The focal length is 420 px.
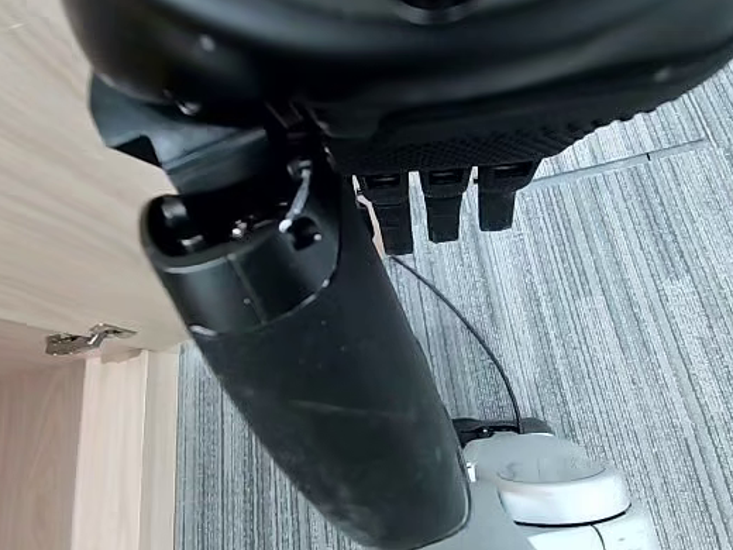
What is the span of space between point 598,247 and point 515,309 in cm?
14.5

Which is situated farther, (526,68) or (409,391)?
(409,391)

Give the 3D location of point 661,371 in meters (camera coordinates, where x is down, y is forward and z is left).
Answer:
(0.122, 0.516, -0.372)

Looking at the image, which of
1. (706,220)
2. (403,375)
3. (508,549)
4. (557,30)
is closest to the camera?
(557,30)

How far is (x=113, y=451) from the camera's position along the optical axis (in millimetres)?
584

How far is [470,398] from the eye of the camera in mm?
570

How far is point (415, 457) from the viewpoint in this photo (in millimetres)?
102

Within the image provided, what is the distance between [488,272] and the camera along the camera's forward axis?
2.022ft

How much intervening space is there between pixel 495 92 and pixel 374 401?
0.206 ft

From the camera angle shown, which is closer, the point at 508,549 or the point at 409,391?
the point at 409,391

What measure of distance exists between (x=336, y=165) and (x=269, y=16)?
0.028 meters

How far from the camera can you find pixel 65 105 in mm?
252

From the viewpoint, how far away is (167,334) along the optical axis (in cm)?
59.0

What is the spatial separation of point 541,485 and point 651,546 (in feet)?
0.204

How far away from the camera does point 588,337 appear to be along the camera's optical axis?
21.67 inches

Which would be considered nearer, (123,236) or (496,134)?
(496,134)

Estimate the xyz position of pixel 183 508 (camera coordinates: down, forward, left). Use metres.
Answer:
(0.336, 0.621, 0.261)

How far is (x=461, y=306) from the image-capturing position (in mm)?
612

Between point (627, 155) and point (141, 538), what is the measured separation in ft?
2.774

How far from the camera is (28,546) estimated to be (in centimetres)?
57.1

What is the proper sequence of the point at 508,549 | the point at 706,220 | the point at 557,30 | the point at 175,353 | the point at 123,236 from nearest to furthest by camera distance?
1. the point at 557,30
2. the point at 508,549
3. the point at 123,236
4. the point at 706,220
5. the point at 175,353

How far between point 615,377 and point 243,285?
0.586 metres

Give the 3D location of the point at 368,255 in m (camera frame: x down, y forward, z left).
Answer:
(-0.004, 0.080, -0.001)
